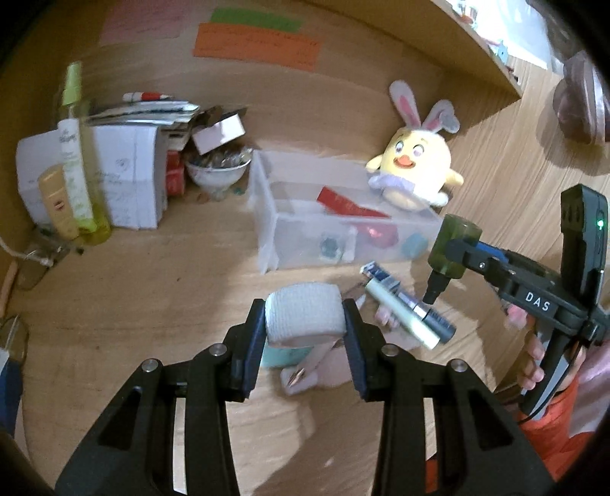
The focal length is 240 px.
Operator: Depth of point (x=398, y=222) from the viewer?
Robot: Roughly 25.9 cm
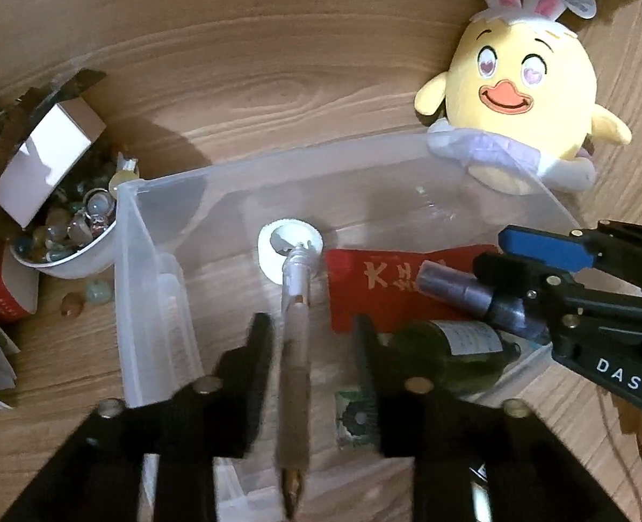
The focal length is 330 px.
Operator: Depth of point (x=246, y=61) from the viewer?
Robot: Roughly 21.6 cm
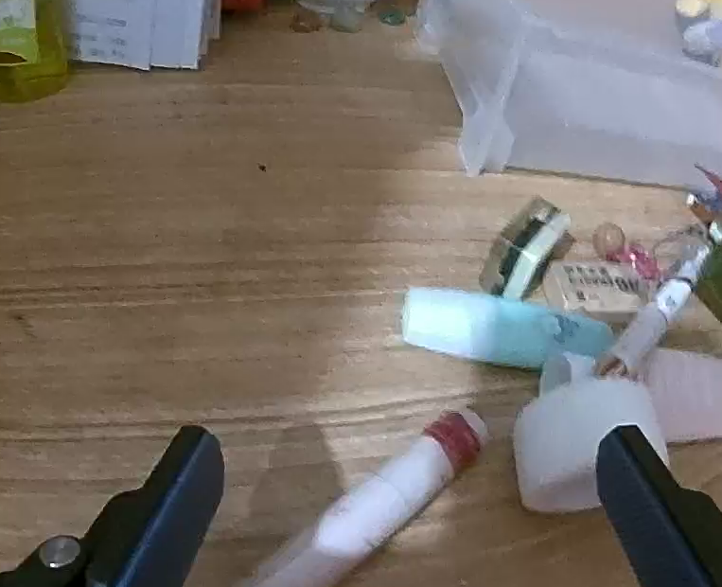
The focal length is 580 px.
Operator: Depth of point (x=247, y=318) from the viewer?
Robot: Roughly 18.3 cm
